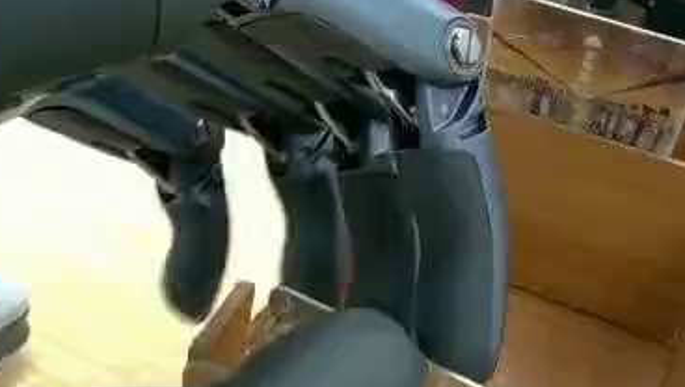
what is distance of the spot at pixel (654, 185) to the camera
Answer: 20.7 cm
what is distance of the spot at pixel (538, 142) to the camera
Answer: 21.7 cm
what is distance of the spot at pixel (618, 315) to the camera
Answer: 23.1 cm
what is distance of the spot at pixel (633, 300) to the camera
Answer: 22.6 cm
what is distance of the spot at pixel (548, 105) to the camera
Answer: 21.4 cm
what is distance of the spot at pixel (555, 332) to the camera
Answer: 23.1 cm
